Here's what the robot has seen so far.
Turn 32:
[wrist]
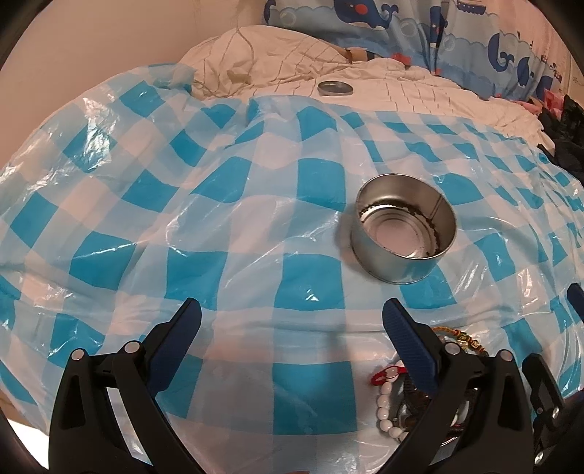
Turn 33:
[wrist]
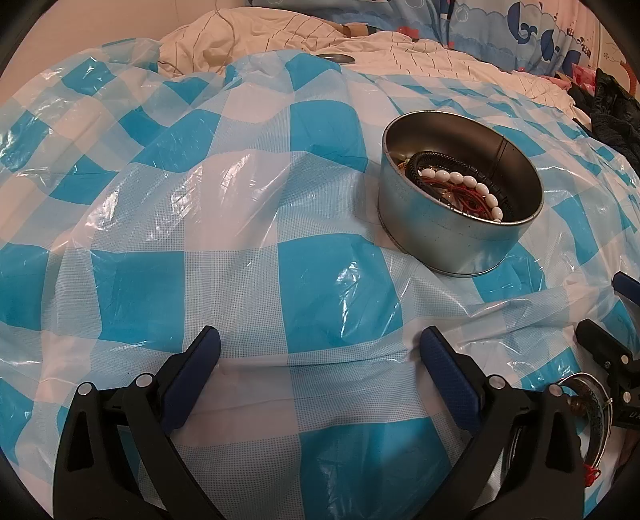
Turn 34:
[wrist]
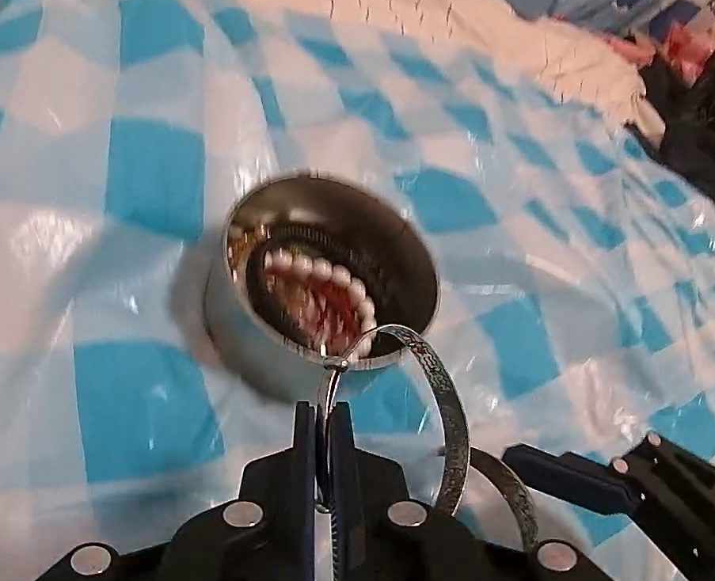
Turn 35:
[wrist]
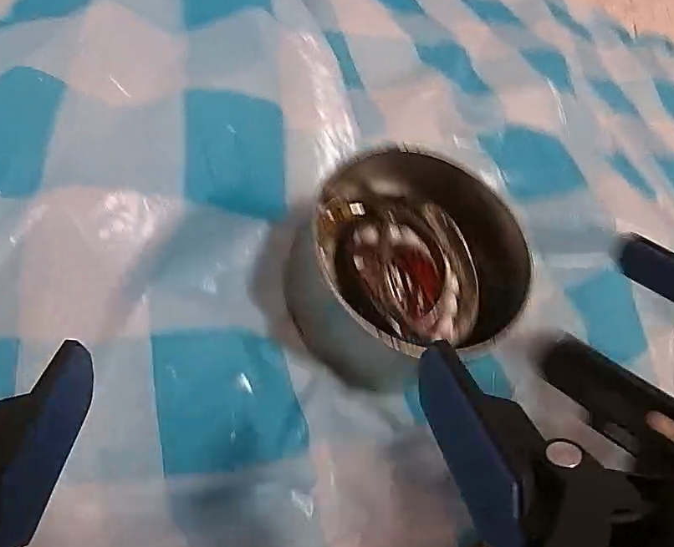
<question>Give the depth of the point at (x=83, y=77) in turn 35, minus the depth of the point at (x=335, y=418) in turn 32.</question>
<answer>0.071 m</answer>
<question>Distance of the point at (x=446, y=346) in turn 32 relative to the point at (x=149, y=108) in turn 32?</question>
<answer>0.383 m</answer>
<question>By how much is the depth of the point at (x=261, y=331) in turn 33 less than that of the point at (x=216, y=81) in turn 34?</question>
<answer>0.145 m</answer>
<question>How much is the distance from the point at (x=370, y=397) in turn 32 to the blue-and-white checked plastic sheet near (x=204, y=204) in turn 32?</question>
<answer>0.212 m</answer>
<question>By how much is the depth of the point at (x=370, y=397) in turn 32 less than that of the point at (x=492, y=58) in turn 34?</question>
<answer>0.462 m</answer>
